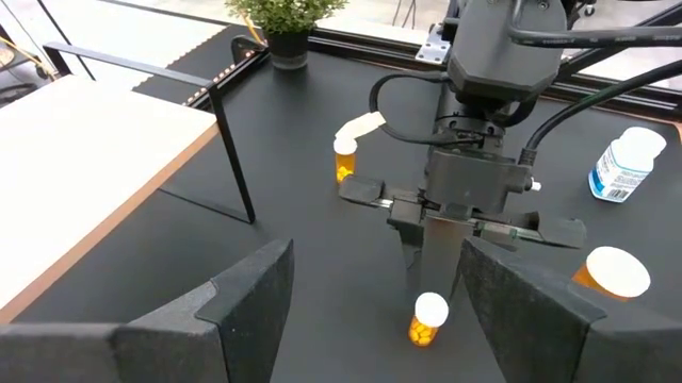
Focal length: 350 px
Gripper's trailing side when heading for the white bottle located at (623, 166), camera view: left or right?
Left.

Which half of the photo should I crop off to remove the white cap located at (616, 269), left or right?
Right.

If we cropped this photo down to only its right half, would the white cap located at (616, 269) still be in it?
Yes.

